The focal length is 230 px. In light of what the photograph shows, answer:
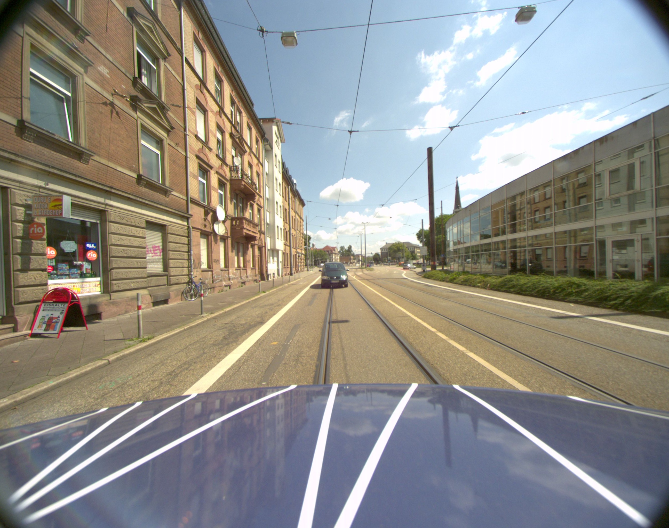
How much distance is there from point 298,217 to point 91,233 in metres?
39.9

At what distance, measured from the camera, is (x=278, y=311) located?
889 centimetres

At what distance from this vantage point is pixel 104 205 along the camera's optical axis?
7.18 m

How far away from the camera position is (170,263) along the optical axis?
9928mm

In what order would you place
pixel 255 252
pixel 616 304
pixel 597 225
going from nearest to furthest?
1. pixel 616 304
2. pixel 597 225
3. pixel 255 252

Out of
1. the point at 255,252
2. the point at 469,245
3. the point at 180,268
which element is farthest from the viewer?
the point at 469,245

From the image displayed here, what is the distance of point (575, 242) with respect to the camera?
44.5 feet

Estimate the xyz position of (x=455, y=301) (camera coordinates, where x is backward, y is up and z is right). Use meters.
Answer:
(-9.26, -1.37, 4.70)

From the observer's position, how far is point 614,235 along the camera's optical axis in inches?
464

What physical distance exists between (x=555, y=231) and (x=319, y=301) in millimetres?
14301

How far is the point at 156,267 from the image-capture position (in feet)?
30.9

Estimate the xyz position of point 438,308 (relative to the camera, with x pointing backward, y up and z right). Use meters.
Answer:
(-7.92, -1.41, 3.47)

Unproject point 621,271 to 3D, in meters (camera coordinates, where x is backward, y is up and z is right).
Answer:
(-15.77, -0.32, 19.17)

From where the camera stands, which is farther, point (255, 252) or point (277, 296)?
point (255, 252)

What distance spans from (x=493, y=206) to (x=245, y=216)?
20491 millimetres

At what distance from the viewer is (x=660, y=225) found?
396 inches

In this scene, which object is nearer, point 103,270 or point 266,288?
point 103,270

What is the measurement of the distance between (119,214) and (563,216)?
2082 cm

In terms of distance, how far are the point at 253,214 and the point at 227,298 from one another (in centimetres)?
1089

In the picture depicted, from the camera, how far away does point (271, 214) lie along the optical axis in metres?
25.6

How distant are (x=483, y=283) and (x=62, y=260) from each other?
17.5 m

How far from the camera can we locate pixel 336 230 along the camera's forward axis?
26.2m
